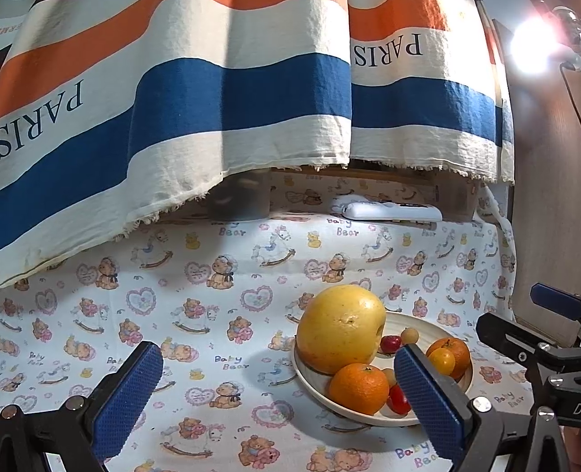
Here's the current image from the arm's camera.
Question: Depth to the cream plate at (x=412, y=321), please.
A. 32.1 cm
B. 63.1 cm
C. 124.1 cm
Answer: A

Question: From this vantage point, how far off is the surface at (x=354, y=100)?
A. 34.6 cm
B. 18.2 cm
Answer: A

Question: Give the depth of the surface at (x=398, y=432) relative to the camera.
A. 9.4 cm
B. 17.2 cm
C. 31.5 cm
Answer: B

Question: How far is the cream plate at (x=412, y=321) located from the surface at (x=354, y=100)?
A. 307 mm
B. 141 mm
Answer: A

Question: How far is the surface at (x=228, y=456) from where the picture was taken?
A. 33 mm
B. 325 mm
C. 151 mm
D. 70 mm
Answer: C

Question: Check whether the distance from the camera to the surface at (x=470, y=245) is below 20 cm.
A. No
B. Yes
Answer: A

